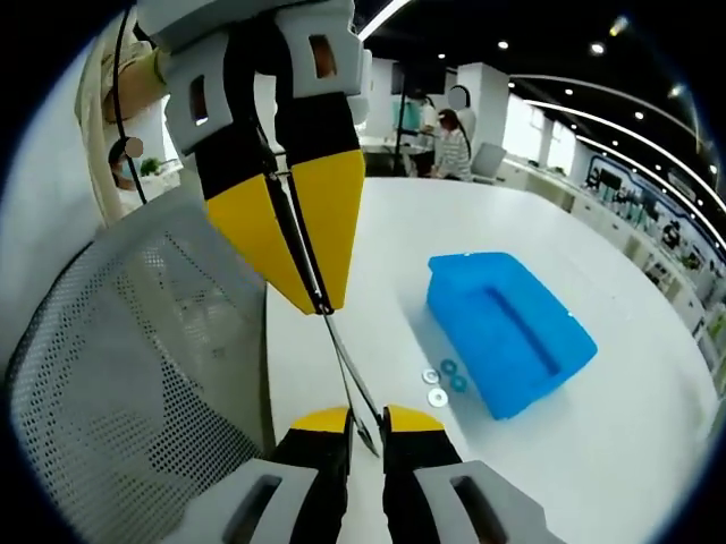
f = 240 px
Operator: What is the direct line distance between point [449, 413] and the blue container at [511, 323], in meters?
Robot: ~0.135 m
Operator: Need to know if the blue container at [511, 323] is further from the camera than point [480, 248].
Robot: no
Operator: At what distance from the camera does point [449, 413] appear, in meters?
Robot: It's about 0.161 m away.
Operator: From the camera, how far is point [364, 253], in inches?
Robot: The camera is 13.3 in from point [364, 253].
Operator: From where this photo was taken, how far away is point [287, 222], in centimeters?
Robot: Estimated at 6.7 cm.
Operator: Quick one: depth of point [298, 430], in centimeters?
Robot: Somewhere near 7.4 cm.
